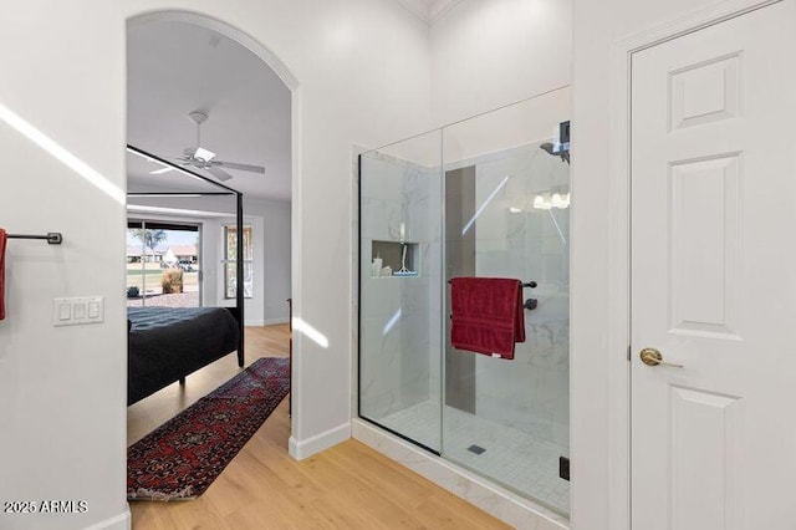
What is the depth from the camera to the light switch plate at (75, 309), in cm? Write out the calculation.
Edge pixels: (53, 312), (104, 309)
Actual span across the line of sight ~ 22.4 cm
Apparent span = sqrt((104 - 53)**2 + (312 - 309)**2) = 51 px
Focal length ~ 380 px
Depth = focal length * actual span / apparent span = 380 * 22.4 / 51 = 166.9 cm
